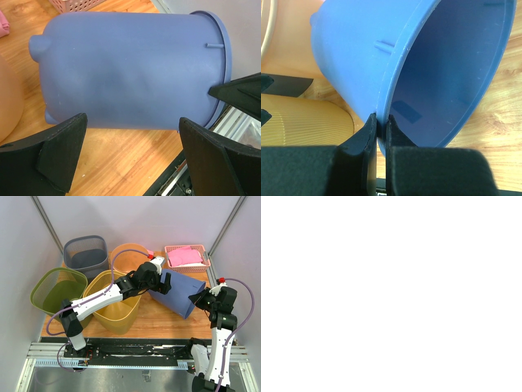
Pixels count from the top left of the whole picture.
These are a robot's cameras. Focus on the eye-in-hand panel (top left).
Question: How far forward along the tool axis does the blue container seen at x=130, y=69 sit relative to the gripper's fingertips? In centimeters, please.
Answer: 8.9 centimeters.

